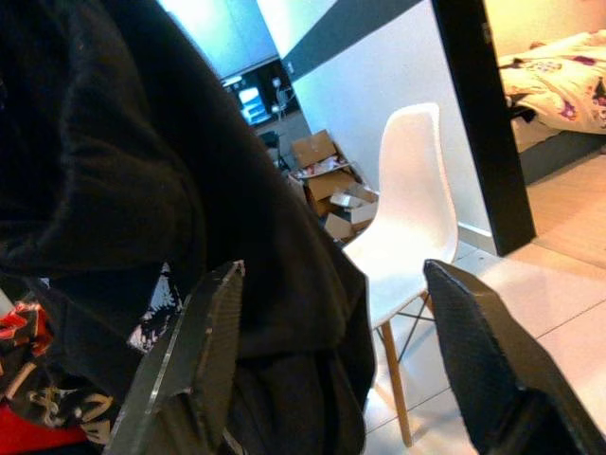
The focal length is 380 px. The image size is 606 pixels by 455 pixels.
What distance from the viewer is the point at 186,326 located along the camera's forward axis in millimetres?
81

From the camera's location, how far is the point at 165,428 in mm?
65

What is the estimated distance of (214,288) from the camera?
9.2cm

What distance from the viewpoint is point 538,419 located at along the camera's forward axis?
67 millimetres

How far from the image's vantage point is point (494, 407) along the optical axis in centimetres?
7.2

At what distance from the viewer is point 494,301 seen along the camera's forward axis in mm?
86

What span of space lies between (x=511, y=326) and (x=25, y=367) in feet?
1.78

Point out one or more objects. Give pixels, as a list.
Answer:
- garment (142,189)

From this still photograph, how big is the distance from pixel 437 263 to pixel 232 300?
57 mm

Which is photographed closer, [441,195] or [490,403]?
[490,403]

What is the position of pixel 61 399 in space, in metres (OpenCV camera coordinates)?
(-0.275, 0.201, 0.434)

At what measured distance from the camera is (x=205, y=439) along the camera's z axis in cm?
7.2

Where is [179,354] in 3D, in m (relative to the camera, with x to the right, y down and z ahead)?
(-0.024, 0.026, 0.074)

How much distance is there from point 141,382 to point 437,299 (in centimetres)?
7.3

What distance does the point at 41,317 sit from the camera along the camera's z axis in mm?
524

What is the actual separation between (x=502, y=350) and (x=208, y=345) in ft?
0.19
